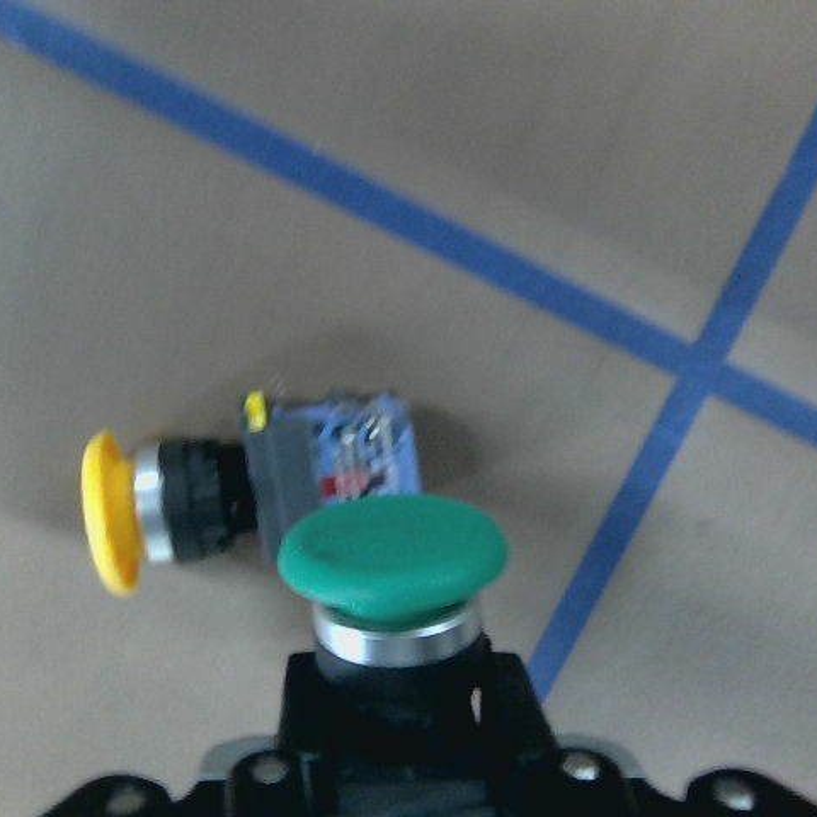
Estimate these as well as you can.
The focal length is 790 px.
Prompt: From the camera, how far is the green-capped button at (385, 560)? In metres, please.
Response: About 0.136 m.

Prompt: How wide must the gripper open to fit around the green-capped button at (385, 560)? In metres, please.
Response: About 0.040 m.

